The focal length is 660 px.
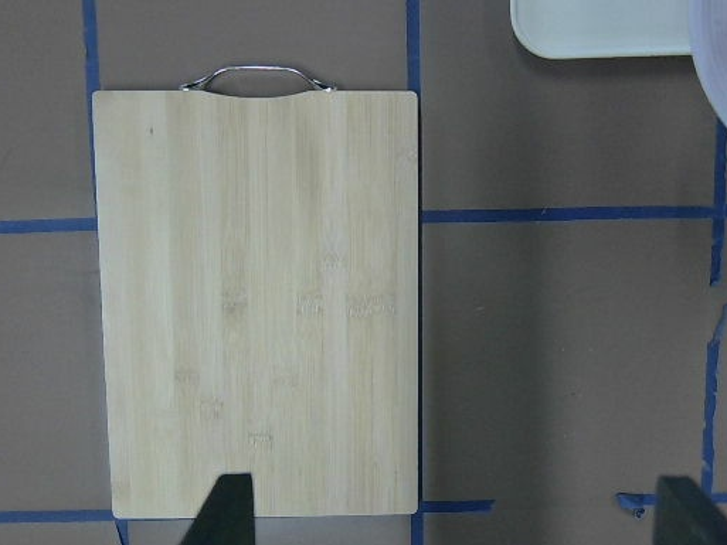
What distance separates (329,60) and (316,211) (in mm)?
116

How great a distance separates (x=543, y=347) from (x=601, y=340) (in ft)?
0.154

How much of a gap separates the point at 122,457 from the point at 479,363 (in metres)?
0.296

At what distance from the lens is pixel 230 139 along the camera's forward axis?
50.5 cm

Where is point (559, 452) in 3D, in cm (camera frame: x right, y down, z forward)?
(16.1, 14.8, 53.6)

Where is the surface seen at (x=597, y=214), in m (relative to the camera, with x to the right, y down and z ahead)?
(0.185, -0.046, 0.510)

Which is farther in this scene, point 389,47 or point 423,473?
point 423,473

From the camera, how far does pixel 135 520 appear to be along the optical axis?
21.74 inches

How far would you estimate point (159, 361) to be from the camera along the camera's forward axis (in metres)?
0.527

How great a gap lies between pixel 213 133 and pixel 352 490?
302 millimetres

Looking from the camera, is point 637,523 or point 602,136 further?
point 637,523

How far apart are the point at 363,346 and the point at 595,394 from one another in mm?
194

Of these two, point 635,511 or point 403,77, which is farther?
point 635,511

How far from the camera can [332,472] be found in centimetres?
53.2

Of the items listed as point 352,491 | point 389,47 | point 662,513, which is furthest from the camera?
point 352,491

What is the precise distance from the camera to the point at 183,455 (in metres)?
0.535

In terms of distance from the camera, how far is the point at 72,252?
0.527m

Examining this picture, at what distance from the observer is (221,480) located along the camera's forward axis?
0.146m

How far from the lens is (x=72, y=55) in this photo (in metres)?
0.507

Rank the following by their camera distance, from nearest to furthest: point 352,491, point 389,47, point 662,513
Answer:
point 662,513
point 389,47
point 352,491

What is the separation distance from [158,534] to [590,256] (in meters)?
0.419

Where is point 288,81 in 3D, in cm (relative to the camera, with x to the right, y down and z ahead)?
(-5.7, -14.7, 50.5)

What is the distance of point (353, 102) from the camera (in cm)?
50.0
